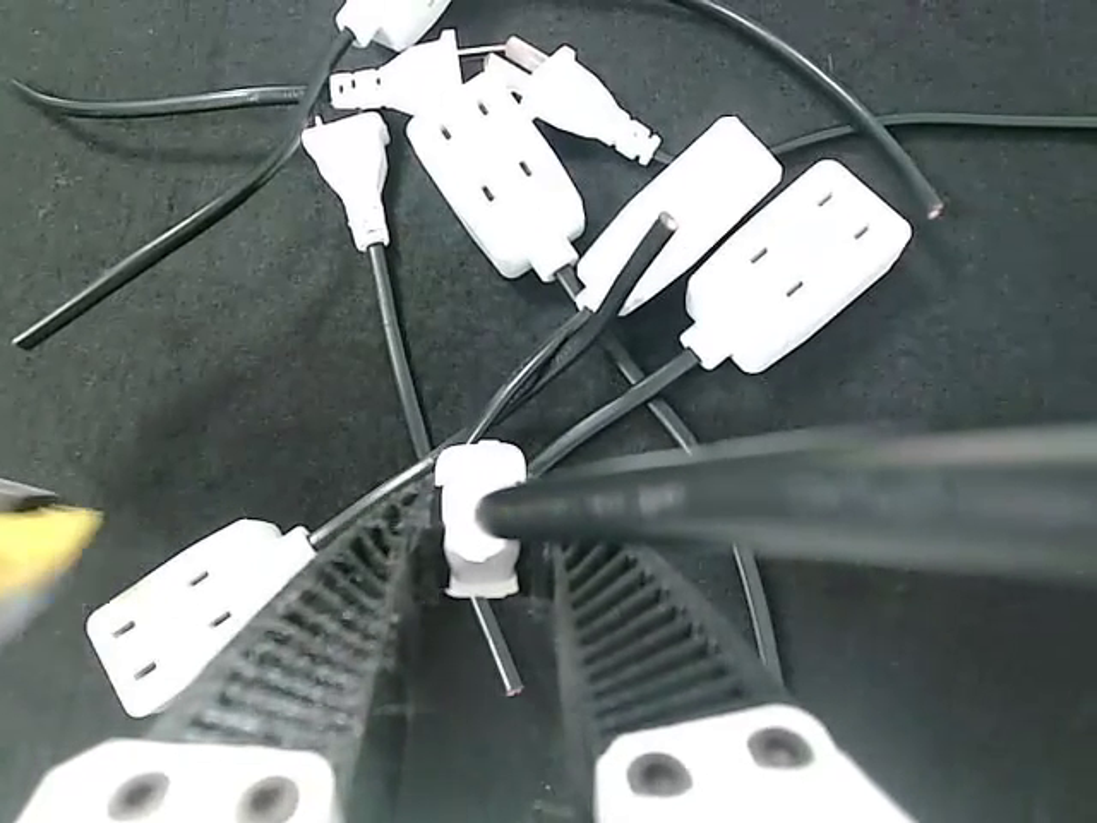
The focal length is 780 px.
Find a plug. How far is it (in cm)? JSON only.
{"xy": [472, 486], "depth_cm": 12.9}
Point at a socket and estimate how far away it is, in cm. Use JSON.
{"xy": [191, 607], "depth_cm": 19.0}
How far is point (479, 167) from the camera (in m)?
0.208
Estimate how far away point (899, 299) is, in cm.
19.7
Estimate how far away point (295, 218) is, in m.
0.237
